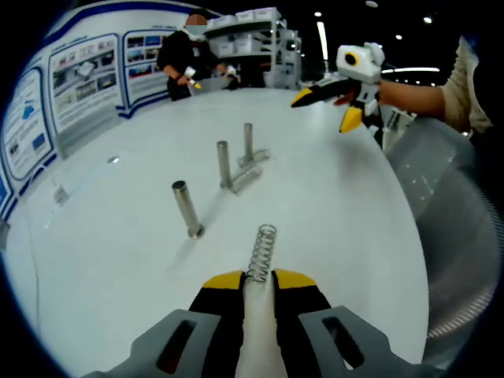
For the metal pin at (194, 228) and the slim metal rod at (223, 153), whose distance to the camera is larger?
slim metal rod
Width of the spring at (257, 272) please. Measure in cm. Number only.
1.7
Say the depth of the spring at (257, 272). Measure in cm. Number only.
12.3
